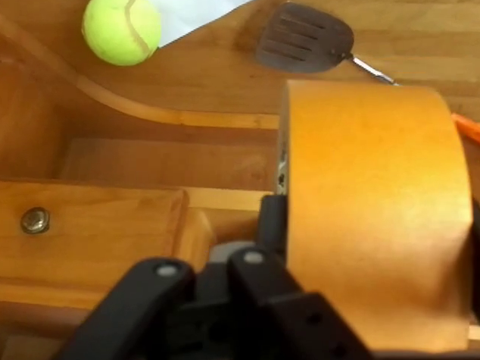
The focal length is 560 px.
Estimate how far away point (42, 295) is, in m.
0.415
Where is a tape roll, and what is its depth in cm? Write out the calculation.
Position in the image: (377, 198)
Opposite edges: (288, 216), (471, 216)
Size in the image = 471 - 288 = 183 px
Physical size ≈ 4.8 cm
Distance from the camera = focal length × physical size / size in the image = 560 × 4.8 / 183 = 14.7 cm
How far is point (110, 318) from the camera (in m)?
0.102
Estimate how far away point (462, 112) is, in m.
0.549
